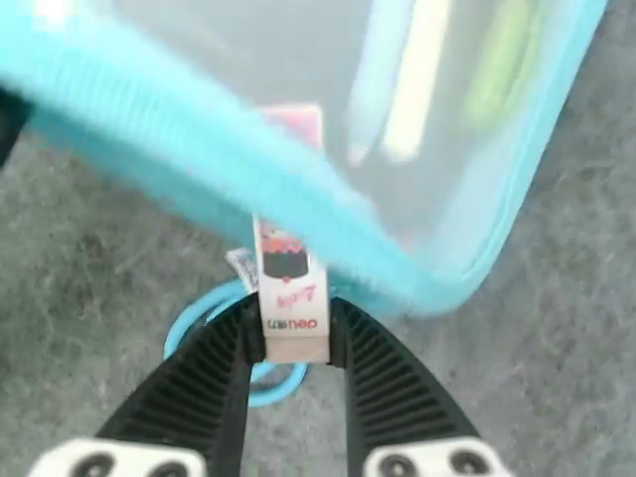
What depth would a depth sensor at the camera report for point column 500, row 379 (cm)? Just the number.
21.1

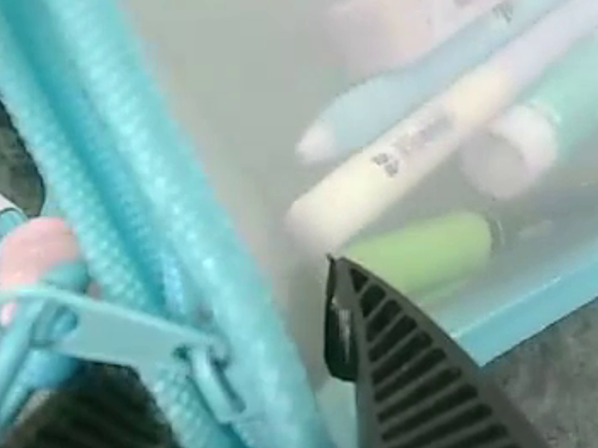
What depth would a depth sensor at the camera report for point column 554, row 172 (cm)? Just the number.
21.4

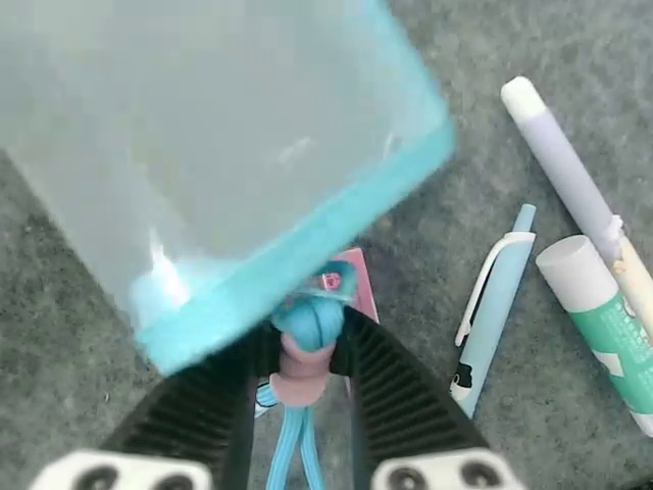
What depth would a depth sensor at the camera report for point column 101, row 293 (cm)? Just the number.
16.3

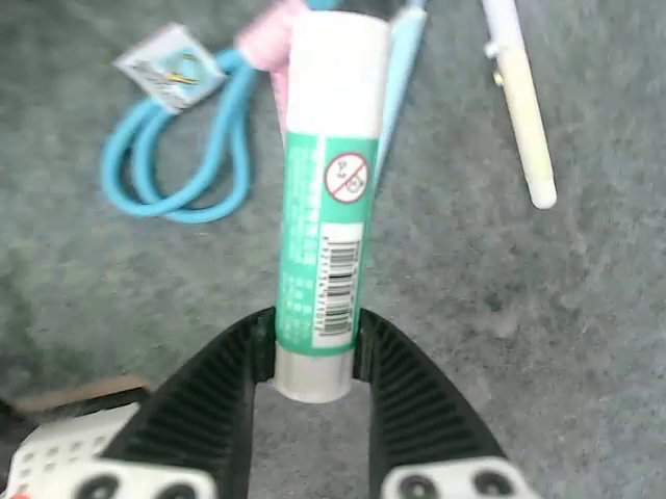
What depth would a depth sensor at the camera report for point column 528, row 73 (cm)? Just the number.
20.5

